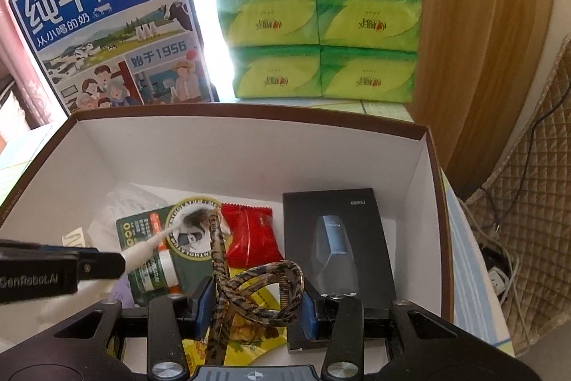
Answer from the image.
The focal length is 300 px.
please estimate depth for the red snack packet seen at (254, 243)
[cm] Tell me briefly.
Roughly 25.2 cm.
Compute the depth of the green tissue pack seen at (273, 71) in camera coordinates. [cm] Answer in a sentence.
Its depth is about 38.5 cm.
